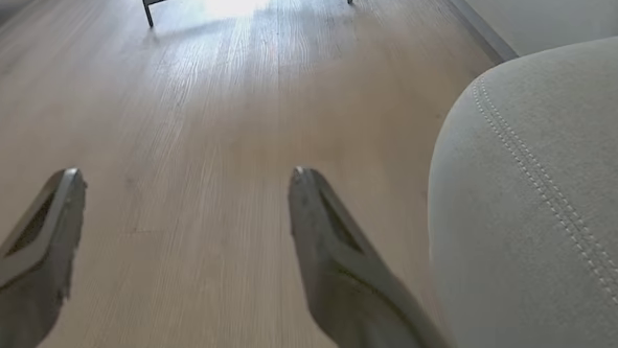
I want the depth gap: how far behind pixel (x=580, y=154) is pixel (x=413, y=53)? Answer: ~85.0 centimetres
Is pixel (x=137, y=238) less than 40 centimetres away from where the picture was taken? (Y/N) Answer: N
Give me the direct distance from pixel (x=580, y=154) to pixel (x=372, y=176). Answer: ~53.5 centimetres
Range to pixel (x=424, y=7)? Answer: ~143.6 centimetres
